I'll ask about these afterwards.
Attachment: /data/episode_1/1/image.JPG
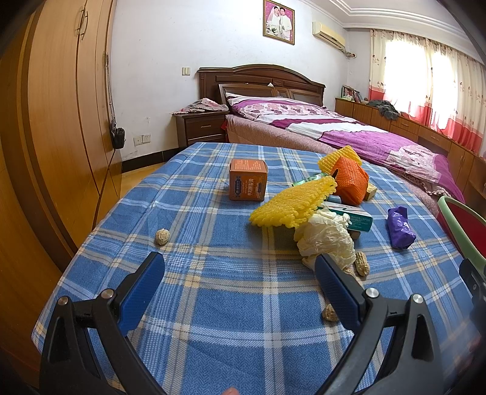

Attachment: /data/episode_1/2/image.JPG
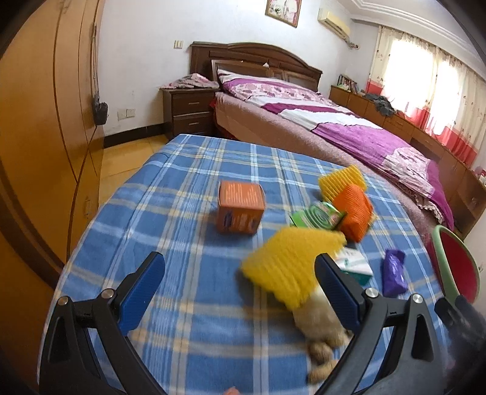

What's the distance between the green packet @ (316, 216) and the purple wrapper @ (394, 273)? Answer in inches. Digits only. 5.5
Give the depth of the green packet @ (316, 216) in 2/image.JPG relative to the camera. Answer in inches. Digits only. 8.9
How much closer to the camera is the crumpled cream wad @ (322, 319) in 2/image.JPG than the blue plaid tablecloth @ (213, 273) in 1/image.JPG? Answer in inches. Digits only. 1.6
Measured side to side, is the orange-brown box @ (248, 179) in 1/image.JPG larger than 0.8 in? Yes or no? yes
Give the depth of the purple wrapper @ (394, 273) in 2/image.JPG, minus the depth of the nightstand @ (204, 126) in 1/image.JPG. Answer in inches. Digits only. -56.0
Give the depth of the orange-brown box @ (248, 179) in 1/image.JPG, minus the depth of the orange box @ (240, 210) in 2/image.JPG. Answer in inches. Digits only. 1.8
